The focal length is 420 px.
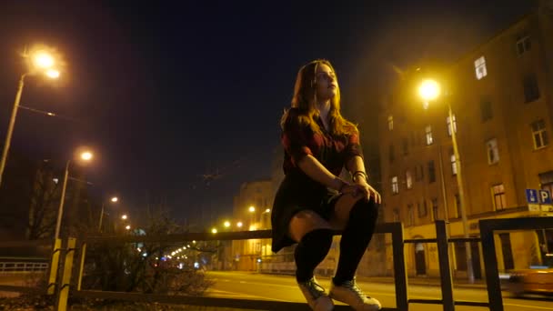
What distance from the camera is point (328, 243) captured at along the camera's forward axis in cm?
245

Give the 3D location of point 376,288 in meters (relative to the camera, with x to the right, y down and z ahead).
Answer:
(4.22, 5.65, 17.62)

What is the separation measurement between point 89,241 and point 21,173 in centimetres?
3931

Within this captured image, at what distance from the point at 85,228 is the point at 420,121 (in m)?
29.9

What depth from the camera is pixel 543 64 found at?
921 inches

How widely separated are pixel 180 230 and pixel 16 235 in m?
36.7

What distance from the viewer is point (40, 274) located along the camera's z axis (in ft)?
31.6

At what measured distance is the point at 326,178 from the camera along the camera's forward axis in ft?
7.97

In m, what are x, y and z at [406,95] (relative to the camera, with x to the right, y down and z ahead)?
(11.21, -5.15, 35.97)

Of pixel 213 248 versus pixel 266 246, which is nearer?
pixel 213 248

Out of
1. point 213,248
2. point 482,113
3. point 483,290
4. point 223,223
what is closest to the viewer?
point 213,248

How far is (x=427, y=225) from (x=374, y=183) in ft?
31.8

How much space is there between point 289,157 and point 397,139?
3611cm

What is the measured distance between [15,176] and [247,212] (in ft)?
131

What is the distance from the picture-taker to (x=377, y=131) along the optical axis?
43.6 m

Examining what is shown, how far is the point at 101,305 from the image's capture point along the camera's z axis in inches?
299

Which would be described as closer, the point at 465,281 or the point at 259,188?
the point at 465,281

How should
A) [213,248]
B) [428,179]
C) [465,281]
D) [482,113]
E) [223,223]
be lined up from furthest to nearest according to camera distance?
[223,223], [428,179], [482,113], [465,281], [213,248]

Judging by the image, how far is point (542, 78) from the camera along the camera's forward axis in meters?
23.4

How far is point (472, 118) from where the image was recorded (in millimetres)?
28250

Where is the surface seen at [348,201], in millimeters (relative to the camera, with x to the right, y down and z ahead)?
(412, 262, 2371)

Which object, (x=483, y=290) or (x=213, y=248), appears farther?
(x=483, y=290)

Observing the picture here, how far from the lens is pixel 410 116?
35281 millimetres
